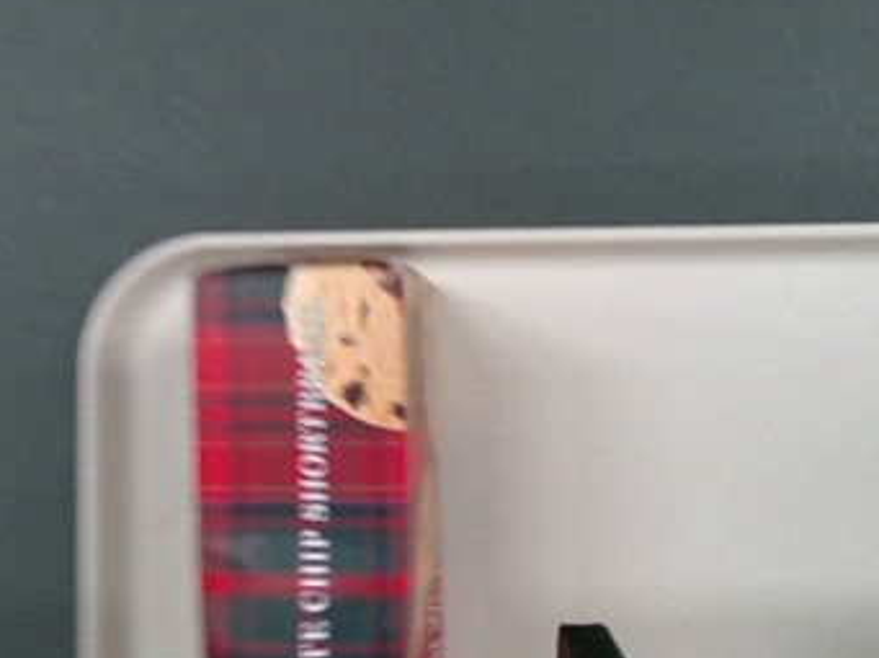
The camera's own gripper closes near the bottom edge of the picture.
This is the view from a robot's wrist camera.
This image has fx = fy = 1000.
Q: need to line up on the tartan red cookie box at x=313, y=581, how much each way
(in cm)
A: 0.9 centimeters to the right; 1.0 centimeters up.
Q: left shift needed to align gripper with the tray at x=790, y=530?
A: No.
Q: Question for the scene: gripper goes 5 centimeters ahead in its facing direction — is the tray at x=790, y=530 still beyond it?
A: Yes.
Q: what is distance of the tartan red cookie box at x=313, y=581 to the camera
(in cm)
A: 16.0 centimeters.
